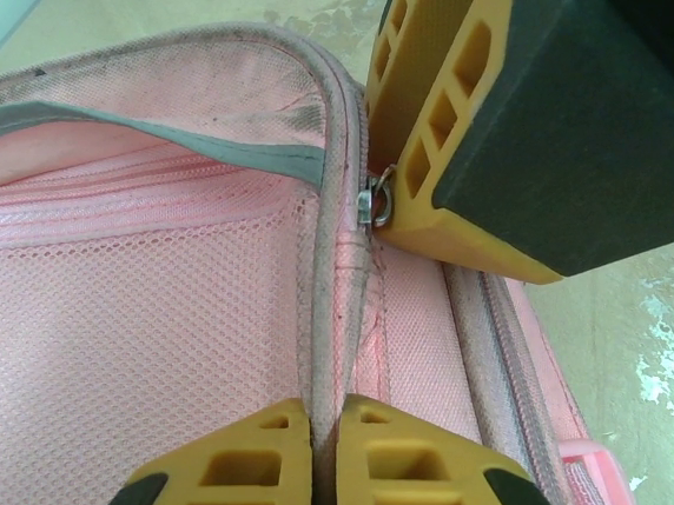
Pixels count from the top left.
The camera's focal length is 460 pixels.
(1) Depth reading at the point at (381, 440)? In millimeters, please. Leave out the unit.
Solution: 72
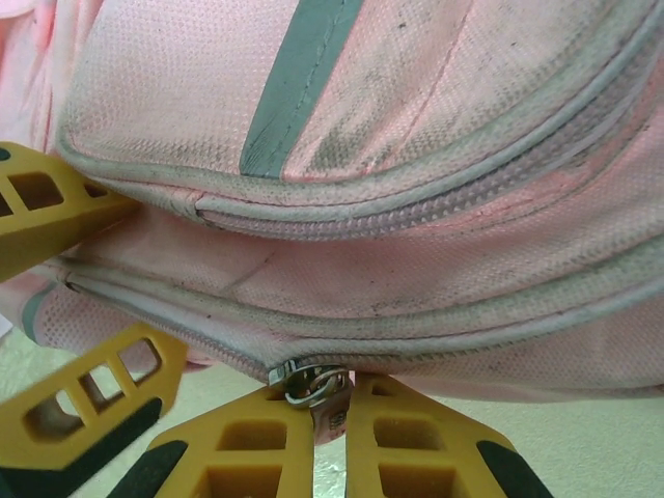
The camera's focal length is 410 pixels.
(2) Depth reading at the point at (213, 240)? In millimeters, please. Leave out the unit.
Solution: 93
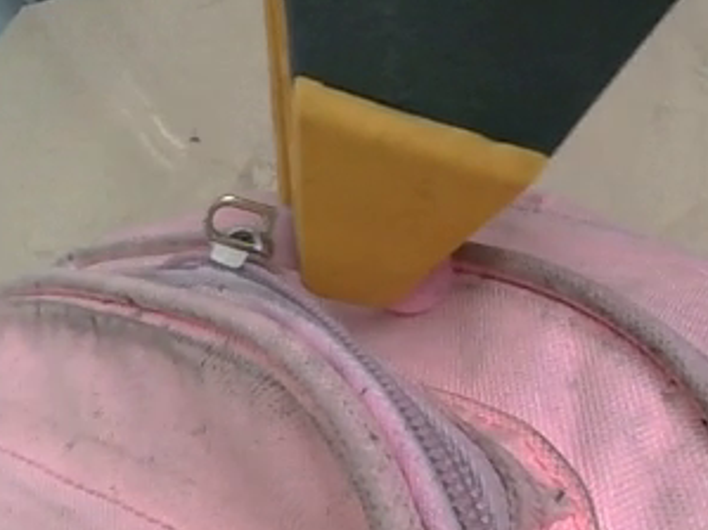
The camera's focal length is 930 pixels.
(3) Depth reading at the point at (633, 27)? In millimeters, please. Leave out the unit.
Solution: 114
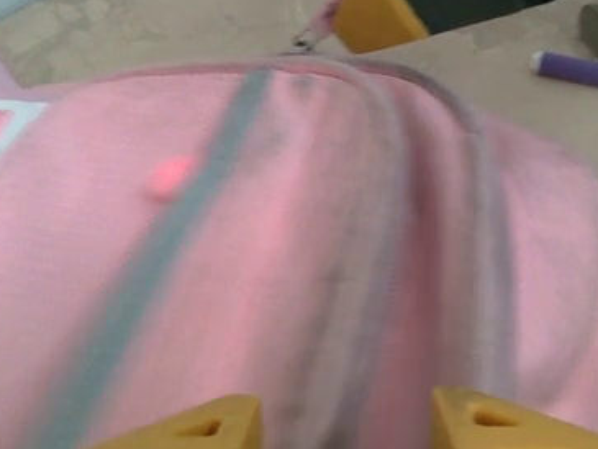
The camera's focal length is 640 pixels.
(4) Depth reading at the point at (448, 63)? In millimeters, please. Leave out the unit.
Solution: 457
